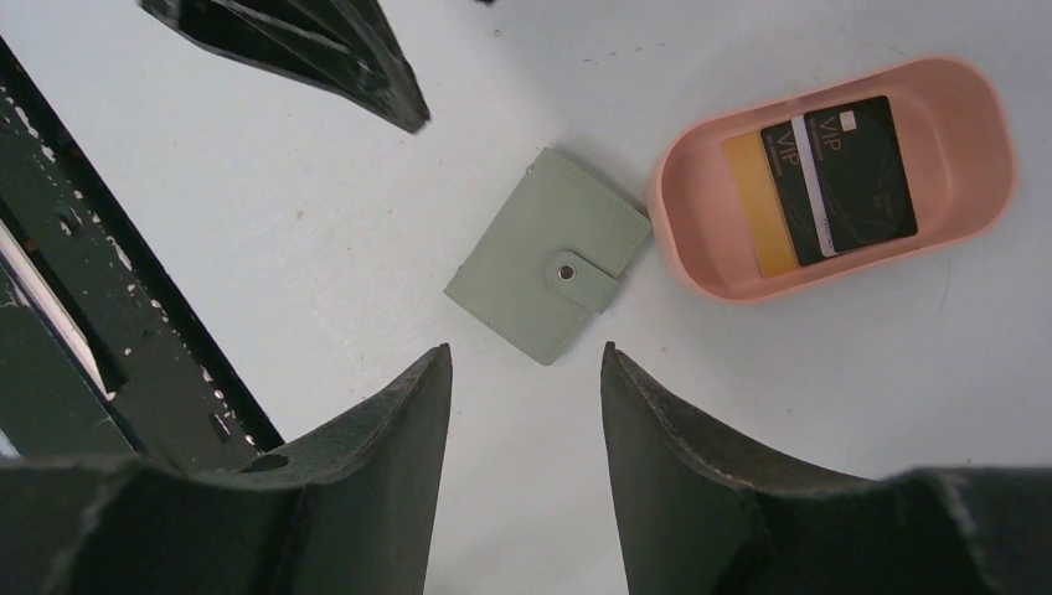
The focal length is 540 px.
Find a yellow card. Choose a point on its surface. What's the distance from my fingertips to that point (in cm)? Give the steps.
Where the fingertips would meet: at (524, 358), depth ≈ 14.9 cm
Yellow card: at (752, 205), depth ≈ 31.7 cm
Forward = object depth - fingertip depth = 31.7 - 14.9 = 16.8 cm
Right of the fingertips ≈ 13.3 cm
Down from the fingertips ≈ -7.2 cm
Distance = √(forward² + right² + down²) = √(16.8² + 13.3² + (-7.2)²) = 22.6 cm
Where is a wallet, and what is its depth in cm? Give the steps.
Location: (530, 346)
Opposite edges: (500, 335), (605, 182)
Apparent span = √((605 - 500)² + (335 - 182)²) = 186 px
Real span ≈ 10.6 cm
Distance from the camera = focal length · real span / apparent span = 540 · 10.6 / 186 = 30.8 cm
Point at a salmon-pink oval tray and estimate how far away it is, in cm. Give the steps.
Location: (980, 118)
Opposite edges: (657, 232), (1007, 132)
Apparent span = √((1007 - 657)² + (232 - 132)²) = 364 px
Real span ≈ 19.4 cm
Distance from the camera = focal length · real span / apparent span = 540 · 19.4 / 364 = 28.8 cm
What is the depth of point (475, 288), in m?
0.310
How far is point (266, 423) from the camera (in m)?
0.325
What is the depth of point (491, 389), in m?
0.324
